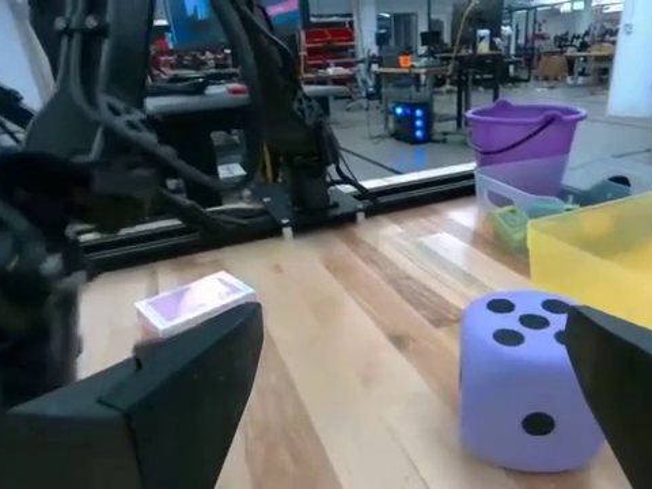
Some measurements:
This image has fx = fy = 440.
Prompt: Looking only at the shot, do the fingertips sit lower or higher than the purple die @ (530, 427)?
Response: Higher

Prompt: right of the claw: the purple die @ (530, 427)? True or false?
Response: True

